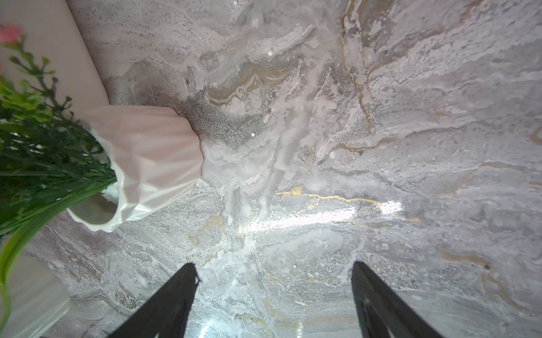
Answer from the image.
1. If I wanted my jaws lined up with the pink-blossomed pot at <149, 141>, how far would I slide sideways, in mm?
left 92 mm
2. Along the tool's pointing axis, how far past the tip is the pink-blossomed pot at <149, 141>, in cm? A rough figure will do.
roughly 7 cm
